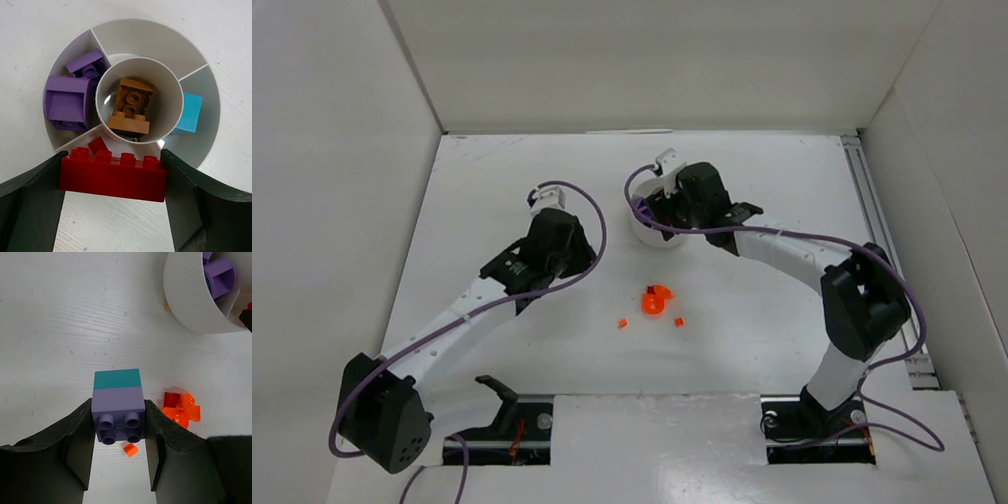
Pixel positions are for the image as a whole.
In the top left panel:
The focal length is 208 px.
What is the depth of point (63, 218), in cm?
24.9
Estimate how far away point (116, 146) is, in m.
0.240
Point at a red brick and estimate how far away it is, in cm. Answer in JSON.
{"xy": [112, 174], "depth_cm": 12.1}
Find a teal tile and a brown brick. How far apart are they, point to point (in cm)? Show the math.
Teal tile: pixel (188, 119), depth ≈ 17.5 cm
Brown brick: pixel (131, 105), depth ≈ 19.5 cm
Gap across the image ≈ 4.9 cm
Depth gap = 19.5 - 17.5 = 2.0 cm
Straight-line distance = √(gap across the image² + depth gap²) = √(4.9² + 2.0²) = 5.3 cm
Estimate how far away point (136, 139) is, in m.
0.166
